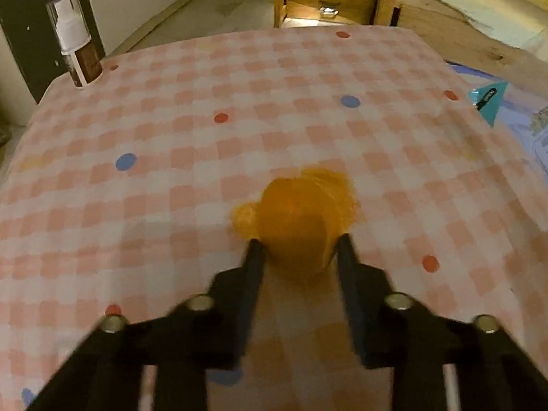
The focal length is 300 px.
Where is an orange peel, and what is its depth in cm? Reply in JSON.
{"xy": [300, 213], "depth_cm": 11.6}
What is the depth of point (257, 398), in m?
0.096
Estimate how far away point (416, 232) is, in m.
0.148
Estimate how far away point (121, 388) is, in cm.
4.7
